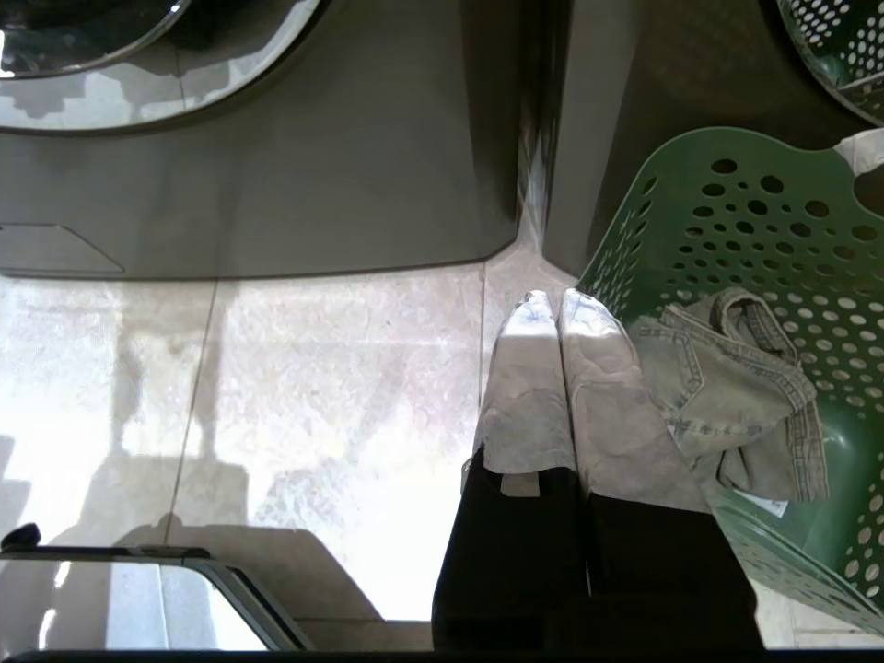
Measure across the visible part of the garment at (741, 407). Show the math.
True span ~ 21.8 cm
Opposite edges: (691, 305), (786, 499)
Span in pixels = sqrt((786 - 691)**2 + (499 - 305)**2) = 216 px
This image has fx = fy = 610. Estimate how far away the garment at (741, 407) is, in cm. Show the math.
Depth = focal length * true span / span in pixels = 610 * 21.8 / 216 = 61.6 cm
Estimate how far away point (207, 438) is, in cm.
68.1
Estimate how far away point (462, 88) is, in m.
0.474
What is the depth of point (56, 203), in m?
0.573
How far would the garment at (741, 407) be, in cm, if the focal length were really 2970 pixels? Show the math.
Depth = focal length * true span / span in pixels = 2970 * 21.8 / 216 = 299.8 cm
